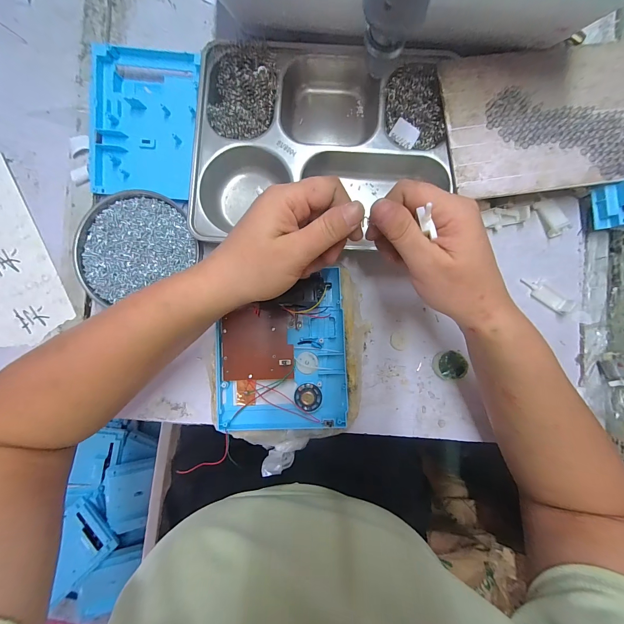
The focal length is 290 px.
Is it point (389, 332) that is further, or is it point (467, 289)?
point (389, 332)

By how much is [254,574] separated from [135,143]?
0.435m

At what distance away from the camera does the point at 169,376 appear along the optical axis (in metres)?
0.342

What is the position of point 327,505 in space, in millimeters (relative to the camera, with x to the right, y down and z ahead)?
(14, 174, 264)

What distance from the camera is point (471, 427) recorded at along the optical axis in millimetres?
334

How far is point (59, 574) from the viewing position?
0.580 metres

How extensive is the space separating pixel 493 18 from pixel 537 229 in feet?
0.696

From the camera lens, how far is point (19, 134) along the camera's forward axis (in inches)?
13.69

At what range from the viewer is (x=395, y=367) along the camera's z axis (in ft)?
1.117

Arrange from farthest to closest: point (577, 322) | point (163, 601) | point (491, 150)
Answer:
point (577, 322)
point (491, 150)
point (163, 601)

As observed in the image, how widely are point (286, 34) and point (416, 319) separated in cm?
36.6

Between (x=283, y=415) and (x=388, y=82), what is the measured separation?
1.227 ft

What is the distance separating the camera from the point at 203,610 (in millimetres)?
185

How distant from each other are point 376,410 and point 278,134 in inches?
12.75

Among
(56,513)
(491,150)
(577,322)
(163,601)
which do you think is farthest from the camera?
(577,322)

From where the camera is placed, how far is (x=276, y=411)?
0.307 m

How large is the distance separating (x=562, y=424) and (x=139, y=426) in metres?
0.873

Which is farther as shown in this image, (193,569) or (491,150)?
(491,150)

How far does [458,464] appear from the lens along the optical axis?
1001 mm

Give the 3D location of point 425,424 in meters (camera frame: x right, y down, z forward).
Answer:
(0.130, 0.129, 0.337)

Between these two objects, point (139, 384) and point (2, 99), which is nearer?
point (139, 384)

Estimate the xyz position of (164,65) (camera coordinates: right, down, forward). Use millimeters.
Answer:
(-171, -286, 341)

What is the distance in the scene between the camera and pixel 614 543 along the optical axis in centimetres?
21.7
